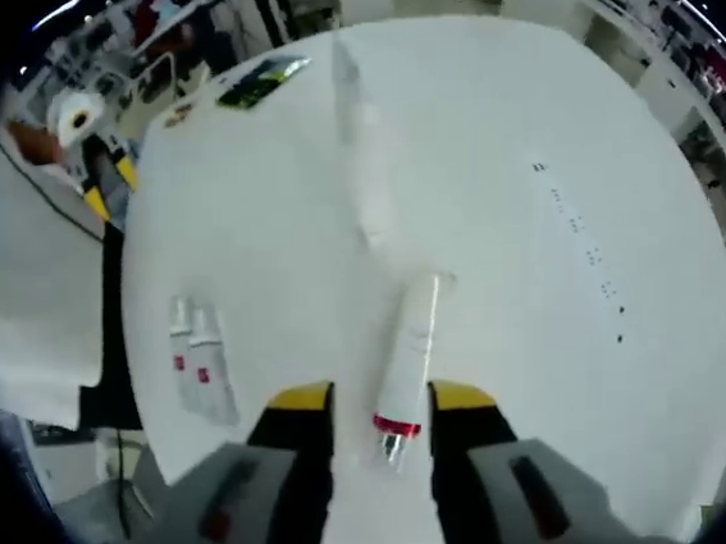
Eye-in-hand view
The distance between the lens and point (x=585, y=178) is 239 millimeters.
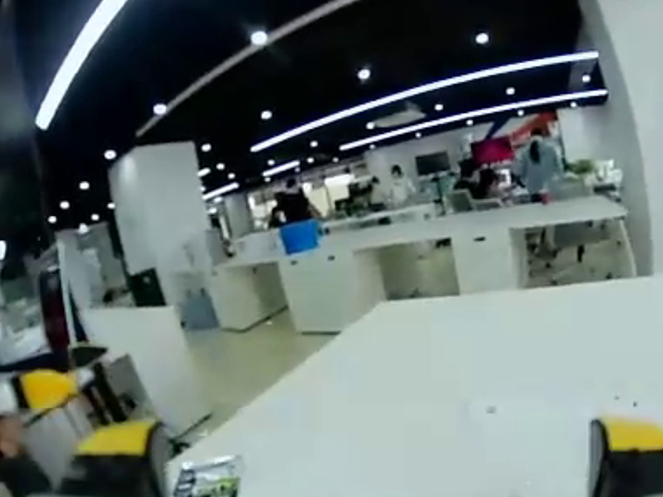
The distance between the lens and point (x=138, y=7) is 2020 millimeters.
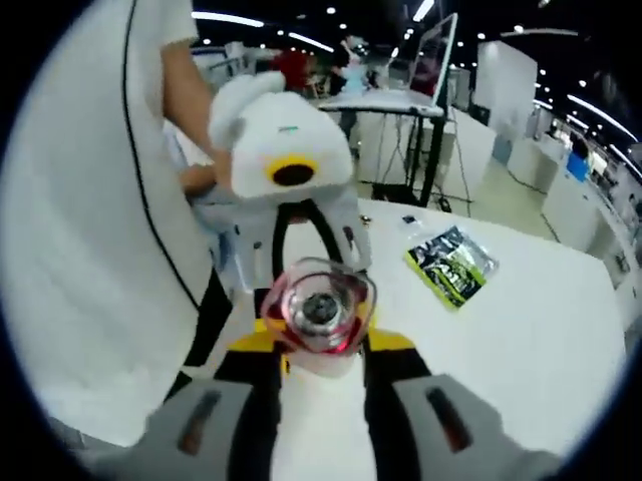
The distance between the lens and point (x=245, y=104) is 91 millimeters.
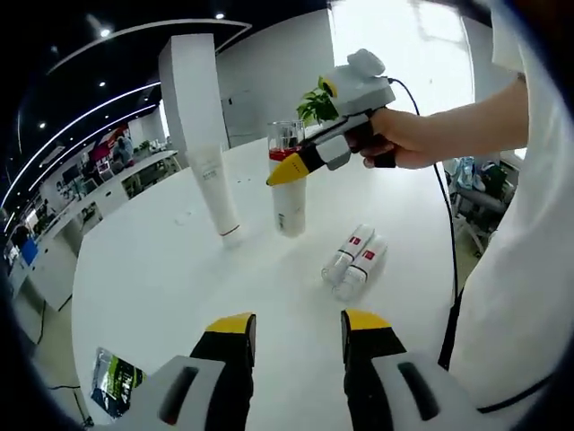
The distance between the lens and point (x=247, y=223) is 389 millimeters.
